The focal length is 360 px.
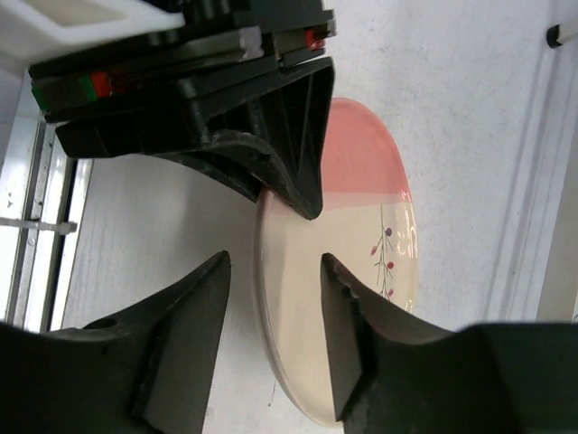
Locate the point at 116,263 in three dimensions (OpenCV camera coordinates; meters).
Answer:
(-0.117, 0.028, 0.238)

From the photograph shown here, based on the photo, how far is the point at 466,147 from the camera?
0.353 metres

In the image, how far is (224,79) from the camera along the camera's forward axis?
3.60 inches

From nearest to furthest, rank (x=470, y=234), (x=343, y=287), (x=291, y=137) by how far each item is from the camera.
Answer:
1. (x=343, y=287)
2. (x=291, y=137)
3. (x=470, y=234)

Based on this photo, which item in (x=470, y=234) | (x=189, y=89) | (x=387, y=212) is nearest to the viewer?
(x=189, y=89)

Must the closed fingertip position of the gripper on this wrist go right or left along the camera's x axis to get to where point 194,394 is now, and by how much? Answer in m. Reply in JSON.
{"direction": "left", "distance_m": 0.020}

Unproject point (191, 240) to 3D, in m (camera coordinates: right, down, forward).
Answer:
(-0.071, 0.013, 0.255)

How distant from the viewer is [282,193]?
16.3 centimetres

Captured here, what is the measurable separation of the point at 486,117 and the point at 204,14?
36.5cm

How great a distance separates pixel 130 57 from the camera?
0.086m

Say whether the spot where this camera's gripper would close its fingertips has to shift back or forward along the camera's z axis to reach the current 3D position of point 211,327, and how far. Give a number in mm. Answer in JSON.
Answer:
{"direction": "back", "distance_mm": 31}

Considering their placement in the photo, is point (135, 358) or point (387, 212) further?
point (387, 212)

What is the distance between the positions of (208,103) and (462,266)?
340 mm

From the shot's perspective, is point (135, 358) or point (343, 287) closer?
point (135, 358)

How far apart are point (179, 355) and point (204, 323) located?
0.024 meters

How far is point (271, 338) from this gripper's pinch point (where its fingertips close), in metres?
0.041

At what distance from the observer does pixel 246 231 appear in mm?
270

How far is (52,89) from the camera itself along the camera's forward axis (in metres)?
0.099

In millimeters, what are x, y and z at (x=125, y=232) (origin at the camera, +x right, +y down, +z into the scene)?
(-112, 7, 239)

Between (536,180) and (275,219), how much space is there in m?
0.364

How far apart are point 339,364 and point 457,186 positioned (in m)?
0.301

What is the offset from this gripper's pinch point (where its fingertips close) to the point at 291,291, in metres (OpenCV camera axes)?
(0.007, 0.019, 0.032)

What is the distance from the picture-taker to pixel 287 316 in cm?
17.8

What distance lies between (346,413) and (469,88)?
0.361 meters

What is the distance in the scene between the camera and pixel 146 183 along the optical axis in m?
0.243

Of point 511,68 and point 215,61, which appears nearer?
point 215,61

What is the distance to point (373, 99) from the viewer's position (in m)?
0.310
